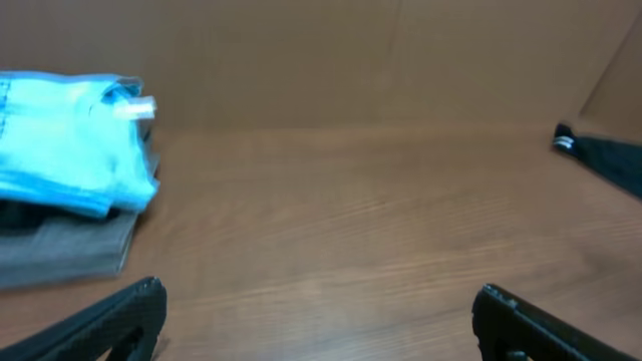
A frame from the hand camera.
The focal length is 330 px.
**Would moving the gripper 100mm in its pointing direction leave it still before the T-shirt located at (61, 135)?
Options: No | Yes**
Yes

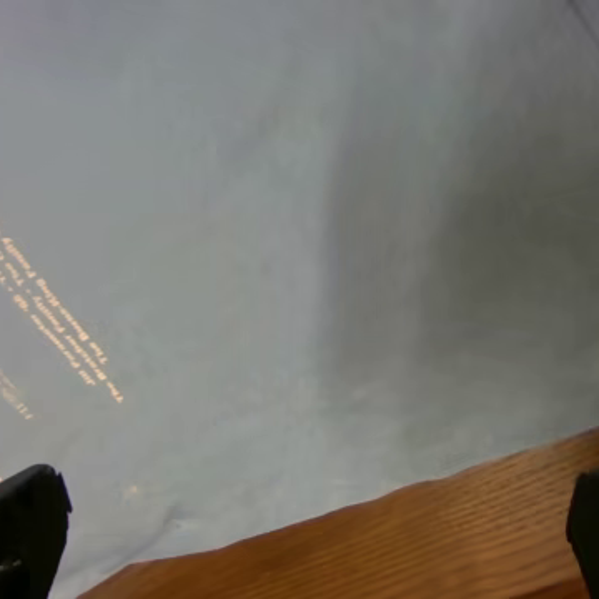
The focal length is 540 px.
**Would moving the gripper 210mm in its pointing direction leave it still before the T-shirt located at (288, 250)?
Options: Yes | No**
No

